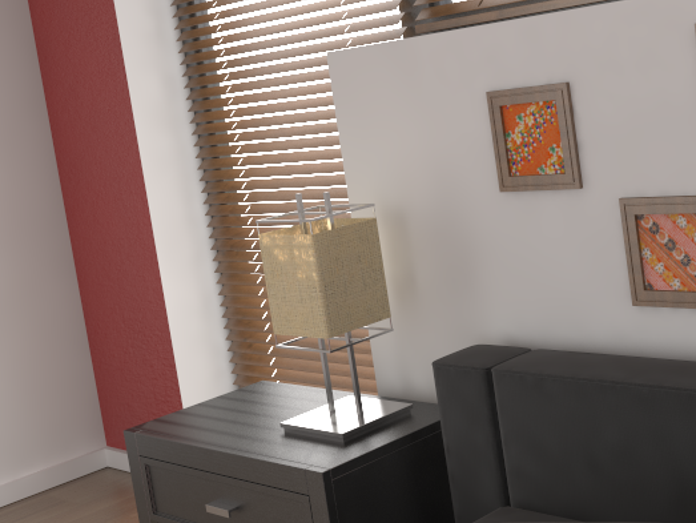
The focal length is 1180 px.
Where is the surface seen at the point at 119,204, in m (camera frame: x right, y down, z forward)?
(-0.69, -0.17, 3.62)

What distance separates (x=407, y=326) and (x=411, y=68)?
1.89 feet

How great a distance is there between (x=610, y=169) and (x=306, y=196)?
4.11 feet

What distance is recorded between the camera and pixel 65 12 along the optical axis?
3621 millimetres

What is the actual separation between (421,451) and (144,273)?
4.81 feet

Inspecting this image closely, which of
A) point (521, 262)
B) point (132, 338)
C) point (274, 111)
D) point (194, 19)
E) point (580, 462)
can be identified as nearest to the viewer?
point (580, 462)

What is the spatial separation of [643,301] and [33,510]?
7.32 ft

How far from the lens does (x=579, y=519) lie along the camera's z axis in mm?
2110

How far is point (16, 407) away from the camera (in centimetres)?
379

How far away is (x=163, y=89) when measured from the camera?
3524mm

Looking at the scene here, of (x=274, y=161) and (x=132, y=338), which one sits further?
(x=132, y=338)

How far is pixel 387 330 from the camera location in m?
2.46

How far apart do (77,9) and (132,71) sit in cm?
29

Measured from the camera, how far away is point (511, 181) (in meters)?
2.29

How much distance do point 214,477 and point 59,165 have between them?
168cm

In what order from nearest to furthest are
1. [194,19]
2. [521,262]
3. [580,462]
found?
[580,462] → [521,262] → [194,19]

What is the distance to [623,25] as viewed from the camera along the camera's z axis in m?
2.03

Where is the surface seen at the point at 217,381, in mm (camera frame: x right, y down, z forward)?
(-395, 363, 3670)

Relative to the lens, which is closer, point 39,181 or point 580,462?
point 580,462

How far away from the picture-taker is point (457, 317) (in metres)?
2.50

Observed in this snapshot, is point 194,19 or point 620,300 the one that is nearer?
point 620,300

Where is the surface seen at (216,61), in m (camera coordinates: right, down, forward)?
(-0.39, -0.59, 3.51)

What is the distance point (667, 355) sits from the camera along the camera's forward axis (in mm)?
2118
